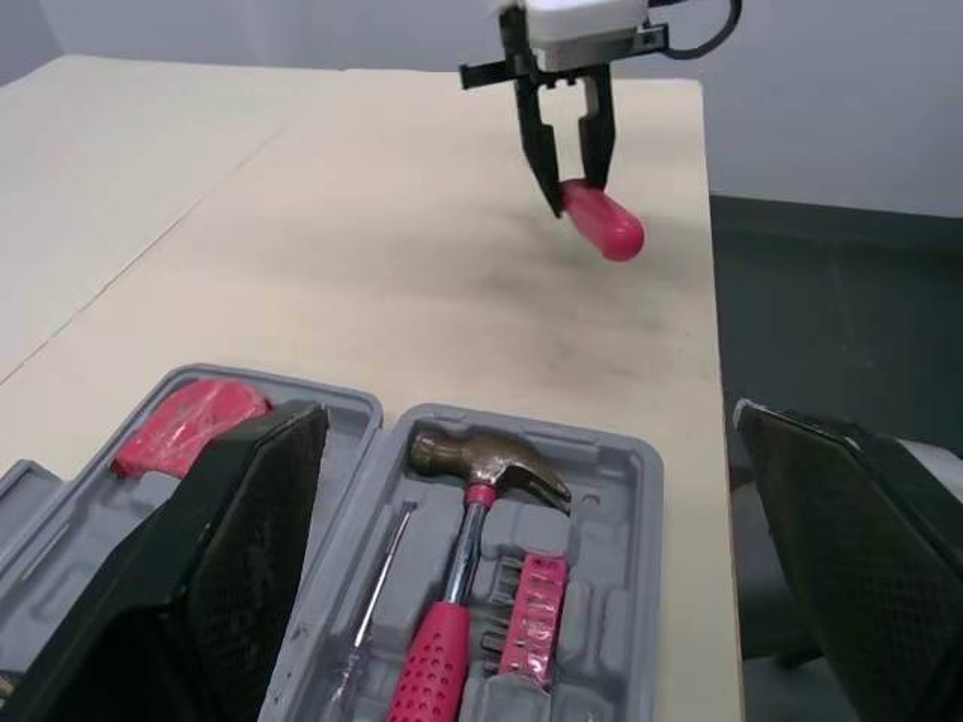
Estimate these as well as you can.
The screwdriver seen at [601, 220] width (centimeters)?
2.4 centimeters

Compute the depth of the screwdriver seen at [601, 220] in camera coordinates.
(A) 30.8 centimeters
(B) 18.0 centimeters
(A)

